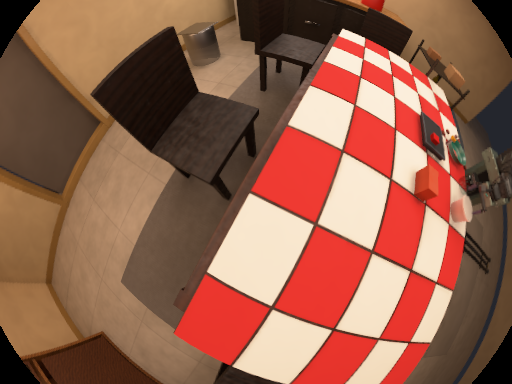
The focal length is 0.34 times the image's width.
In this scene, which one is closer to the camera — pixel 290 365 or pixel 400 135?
pixel 290 365

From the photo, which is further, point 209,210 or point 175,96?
point 209,210

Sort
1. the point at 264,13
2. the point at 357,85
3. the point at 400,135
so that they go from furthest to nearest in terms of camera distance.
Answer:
1. the point at 264,13
2. the point at 357,85
3. the point at 400,135

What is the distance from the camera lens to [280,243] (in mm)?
426

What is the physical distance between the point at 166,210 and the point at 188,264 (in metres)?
0.449

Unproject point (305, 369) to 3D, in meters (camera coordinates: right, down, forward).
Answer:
(0.147, 0.528, 0.307)

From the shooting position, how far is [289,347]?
338 mm

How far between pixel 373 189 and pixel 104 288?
7.089ft

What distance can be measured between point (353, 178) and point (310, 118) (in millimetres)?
243

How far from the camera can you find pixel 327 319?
14.04 inches

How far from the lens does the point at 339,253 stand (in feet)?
1.341

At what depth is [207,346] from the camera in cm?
34.5

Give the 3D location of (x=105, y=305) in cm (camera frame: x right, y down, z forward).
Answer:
(-150.1, 113.2, 99.5)

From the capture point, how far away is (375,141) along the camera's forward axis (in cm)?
49.9

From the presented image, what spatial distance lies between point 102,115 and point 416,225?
2.814 meters

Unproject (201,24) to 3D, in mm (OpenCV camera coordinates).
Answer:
(-666, -2047, 1343)

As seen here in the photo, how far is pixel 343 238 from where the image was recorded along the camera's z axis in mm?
425

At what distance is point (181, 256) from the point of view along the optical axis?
1129 mm

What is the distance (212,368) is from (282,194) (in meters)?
1.538

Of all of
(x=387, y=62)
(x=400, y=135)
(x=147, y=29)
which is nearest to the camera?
(x=400, y=135)

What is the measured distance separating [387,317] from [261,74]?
180.3 cm

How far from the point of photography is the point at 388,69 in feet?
2.117

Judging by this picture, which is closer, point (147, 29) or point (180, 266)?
point (180, 266)
